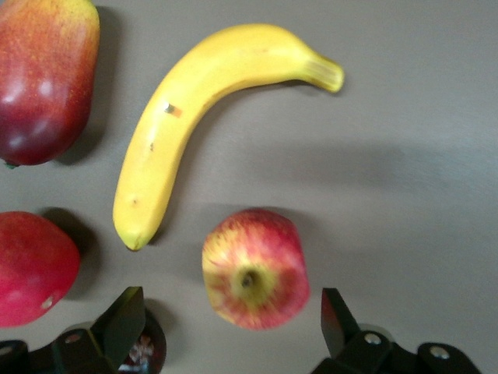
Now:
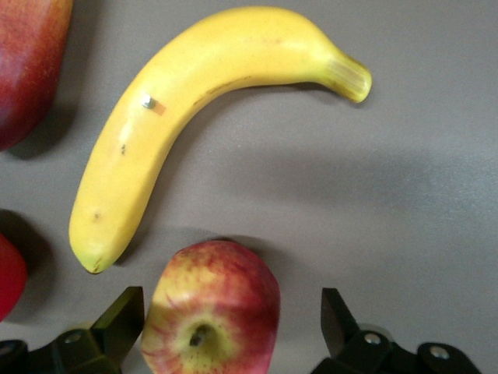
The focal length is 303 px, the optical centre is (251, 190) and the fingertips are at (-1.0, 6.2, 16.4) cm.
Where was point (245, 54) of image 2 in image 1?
[240, 63]
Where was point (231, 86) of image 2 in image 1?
[231, 89]
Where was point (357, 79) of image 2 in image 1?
[331, 74]
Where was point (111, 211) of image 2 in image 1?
[146, 197]
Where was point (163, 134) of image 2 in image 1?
[181, 132]
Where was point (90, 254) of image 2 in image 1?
[131, 233]
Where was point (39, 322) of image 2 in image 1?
[90, 298]
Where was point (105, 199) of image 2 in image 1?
[140, 187]
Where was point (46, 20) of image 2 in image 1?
[83, 52]
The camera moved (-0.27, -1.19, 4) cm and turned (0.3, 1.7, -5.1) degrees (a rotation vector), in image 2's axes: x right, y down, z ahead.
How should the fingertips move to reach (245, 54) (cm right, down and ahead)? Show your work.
In image 1: (240, 63)
Lens distortion: small
Corrected for the turn = (240, 63) rotated by (-0.3, -1.7, 5.1) degrees = (242, 64)
Shift in y = 64 - 54 = 10 px
Pixels from centre = 64 - 190 = -126 px
Depth = (focal length * move down - pixels from centre * move ahead) / shift = (303 * (-1.19) - (-126) * 4) / 10 = (-360.57 - (-504)) / 10 = 143.43 / 10 = 14.3 cm
Right of the camera = (x - centre x) * depth / focal length = (245 - 251) * 14.3 / 303 = -0.3 cm
Down from the camera = (y - centre y) * depth / focal length = (54 - 190) * 14.3 / 303 = -6.4 cm
Offset = (right, down, depth) - fingertips = (-0.3, -6.4, 14.3) - (-1.0, 6.2, 16.4) = (0.7, -12.6, -2.1) cm
Between the fingers? no
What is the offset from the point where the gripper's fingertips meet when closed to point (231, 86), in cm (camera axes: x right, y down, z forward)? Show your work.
In image 1: (231, 89)
Lens distortion: small
Corrected for the turn = (231, 89) rotated by (-0.3, -1.7, 5.1) degrees = (231, 89)
Shift in y = 89 - 86 = 3 px, too small to triangulate
Estimated depth ~ 15.6 cm
Right of the camera = (x - centre x) * depth / focal length = (231 - 251) * 15.6 / 303 = -1.0 cm
Down from the camera = (y - centre y) * depth / focal length = (86 - 190) * 15.6 / 303 = -5.4 cm
Offset = (right, down, depth) - fingertips = (-1.0, -5.4, 15.6) - (-1.0, 6.2, 16.4) = (0.0, -11.6, -0.8) cm
Between the fingers? no
